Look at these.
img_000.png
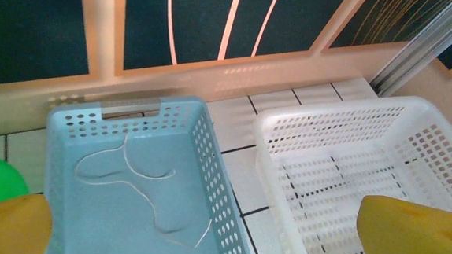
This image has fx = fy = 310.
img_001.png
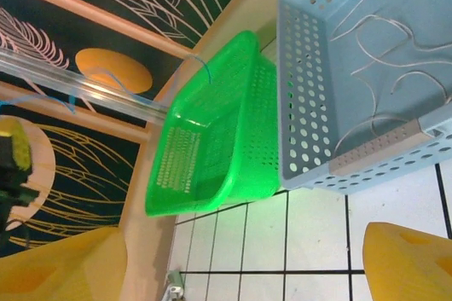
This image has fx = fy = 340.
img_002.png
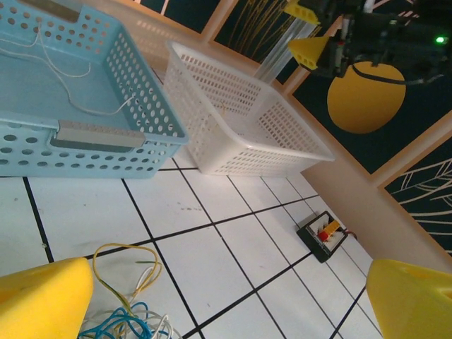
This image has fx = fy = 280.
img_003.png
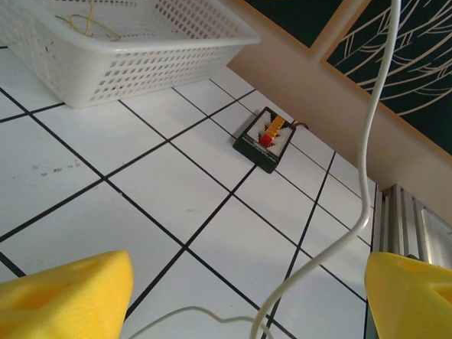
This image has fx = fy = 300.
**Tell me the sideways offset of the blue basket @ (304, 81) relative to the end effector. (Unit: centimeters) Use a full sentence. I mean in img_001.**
Centering the tool tip on the blue basket @ (304, 81) calls for a sideways translation of 7.9 cm to the right.

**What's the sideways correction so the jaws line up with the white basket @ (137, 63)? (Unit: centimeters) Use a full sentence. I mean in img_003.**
The side-to-side move that centers the gripper on the white basket @ (137, 63) is 11.2 cm to the left.

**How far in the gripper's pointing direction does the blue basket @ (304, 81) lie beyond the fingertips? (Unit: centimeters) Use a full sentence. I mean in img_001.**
The forward distance from the fingertips along the approach axis to the blue basket @ (304, 81) is 31.1 cm.

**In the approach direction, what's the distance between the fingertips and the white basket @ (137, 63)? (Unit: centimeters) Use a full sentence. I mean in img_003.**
The axial distance from the jaws to the white basket @ (137, 63) is 25.4 cm.

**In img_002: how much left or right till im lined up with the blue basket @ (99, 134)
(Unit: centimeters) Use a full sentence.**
Compared with the fingertips, the blue basket @ (99, 134) sits off to the side by 11.4 cm to the left.

